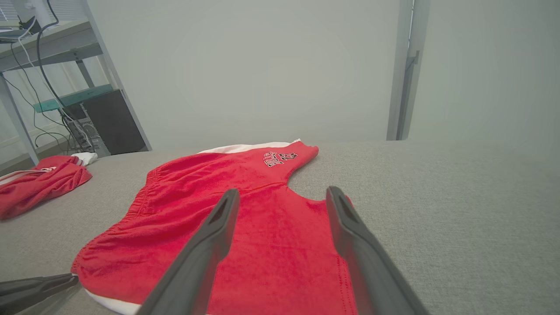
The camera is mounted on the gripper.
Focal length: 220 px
depth to point <516, 89> (millimetres):
541
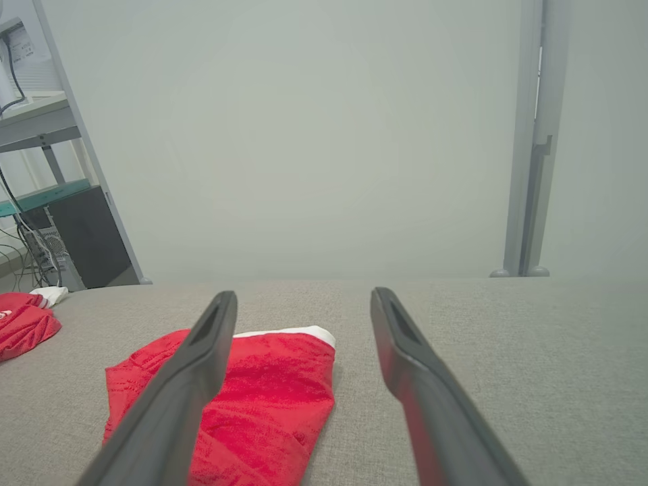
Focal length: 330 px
depth to point <613, 240> (millimetres):
642
